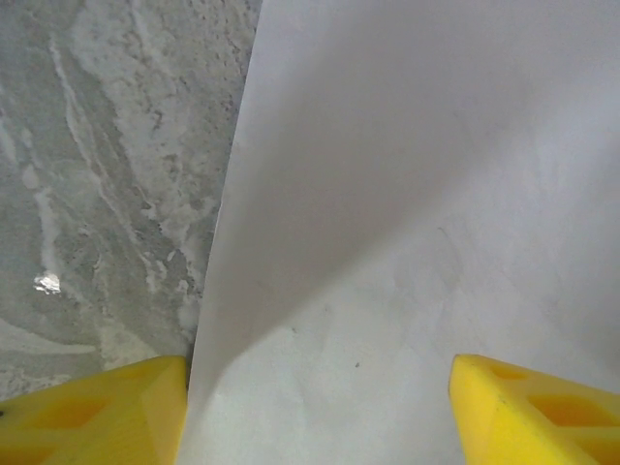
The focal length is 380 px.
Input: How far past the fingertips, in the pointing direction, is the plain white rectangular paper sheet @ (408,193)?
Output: around 24 mm
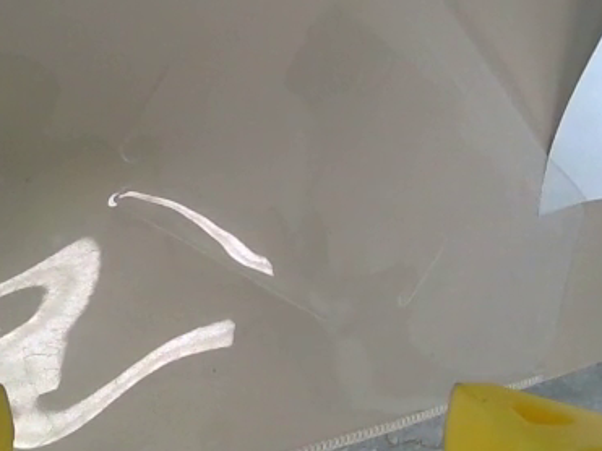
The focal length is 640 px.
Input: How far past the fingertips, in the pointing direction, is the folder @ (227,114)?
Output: around 49 mm
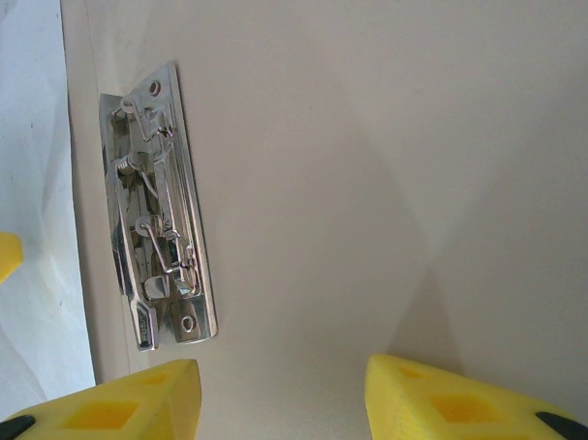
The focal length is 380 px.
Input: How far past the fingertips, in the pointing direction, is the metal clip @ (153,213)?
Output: around 54 mm
